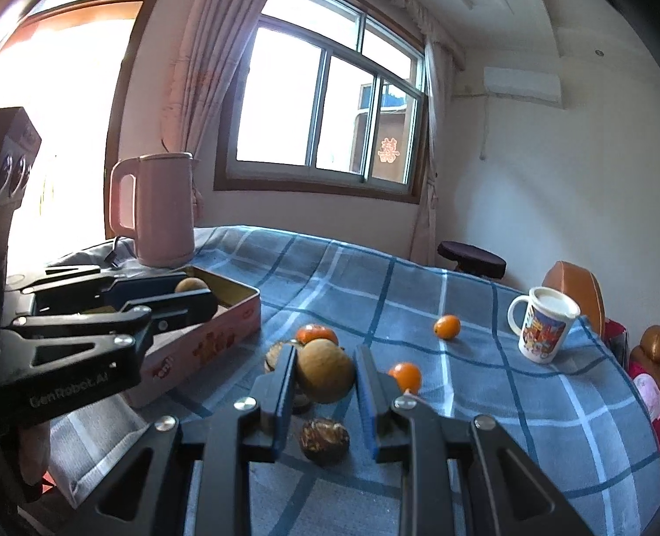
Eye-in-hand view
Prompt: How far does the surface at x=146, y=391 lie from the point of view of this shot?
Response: 17.1 cm from the camera.

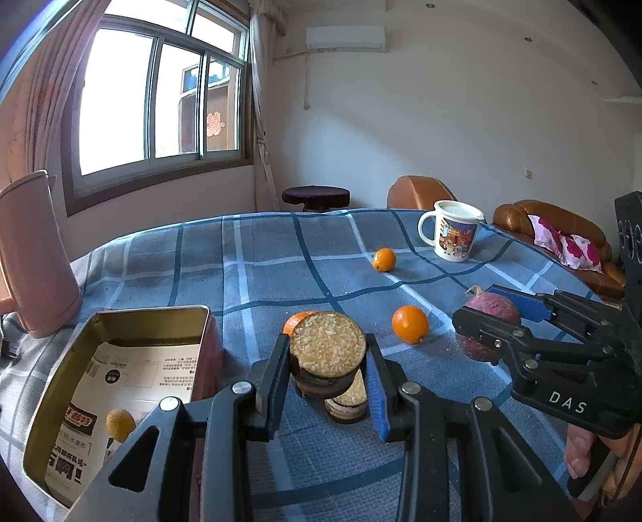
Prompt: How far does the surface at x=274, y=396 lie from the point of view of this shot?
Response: 7.7 cm from the camera.

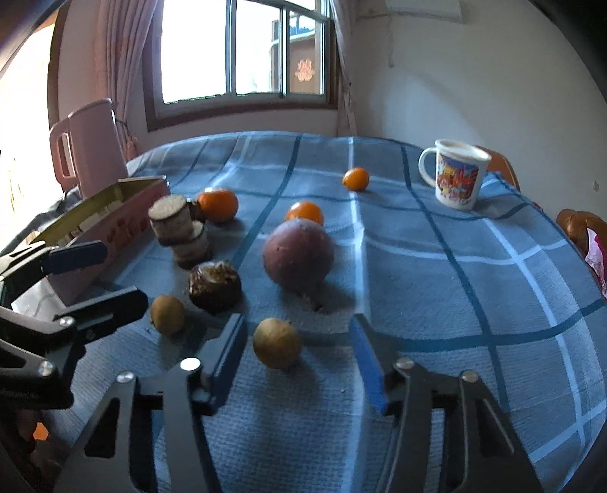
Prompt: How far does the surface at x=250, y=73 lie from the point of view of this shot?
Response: 128.9 cm from the camera.

